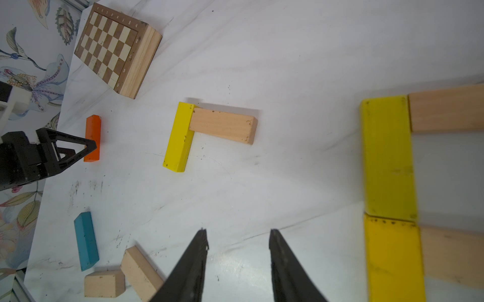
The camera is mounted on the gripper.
> Where is the teal plank at (85, 240) left-right relative to the gripper fingers, and how far? Use cm.
26.8 centimetres to the left.
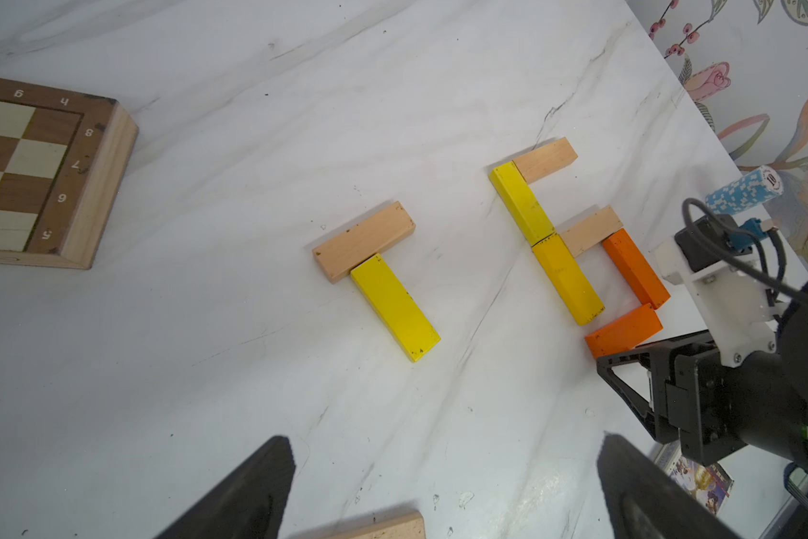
> Where is the yellow stem left-right relative to the gripper fingers, and how far? Use cm.
4.4 centimetres to the left.
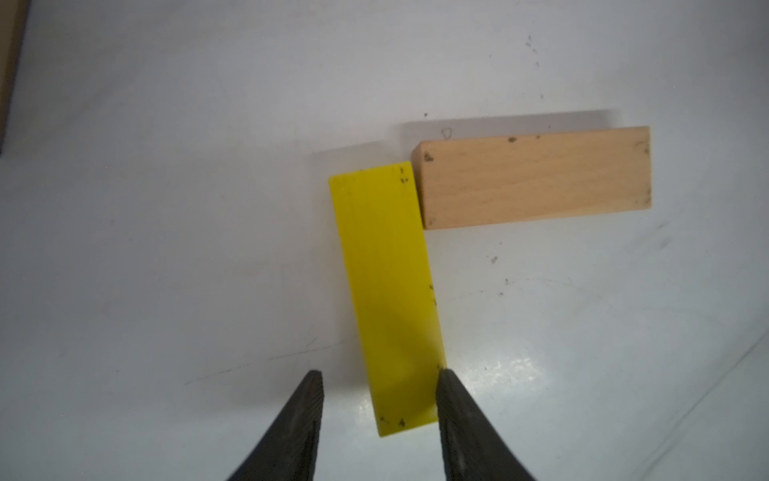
> Where is the beige plank at (535, 177) left-right relative to the gripper fingers, and how far? Use cm.
5.5 centimetres to the right.
